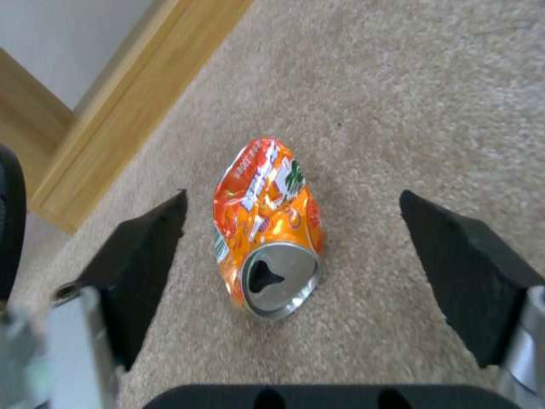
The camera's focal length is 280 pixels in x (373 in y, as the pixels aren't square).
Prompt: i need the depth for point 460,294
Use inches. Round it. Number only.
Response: 3

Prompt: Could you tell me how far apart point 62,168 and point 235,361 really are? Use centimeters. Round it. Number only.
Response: 53

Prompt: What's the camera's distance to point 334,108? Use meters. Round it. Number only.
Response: 0.26

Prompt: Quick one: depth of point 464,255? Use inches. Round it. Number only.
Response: 3

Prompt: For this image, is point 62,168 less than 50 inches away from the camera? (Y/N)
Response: Y

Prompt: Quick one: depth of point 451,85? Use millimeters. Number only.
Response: 195

